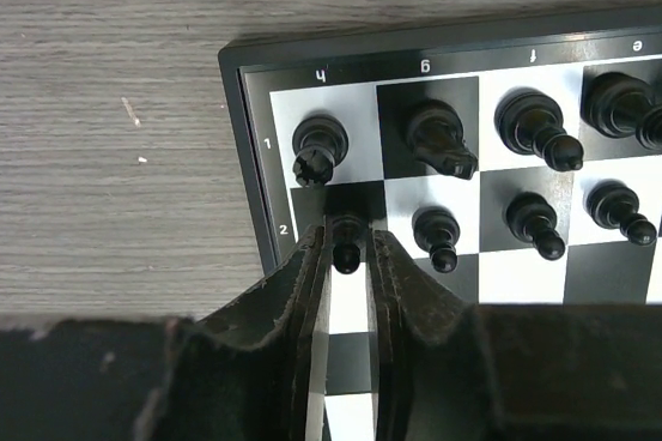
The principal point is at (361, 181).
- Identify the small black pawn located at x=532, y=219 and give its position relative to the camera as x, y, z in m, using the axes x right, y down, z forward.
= (0.055, 0.012, 0.151)
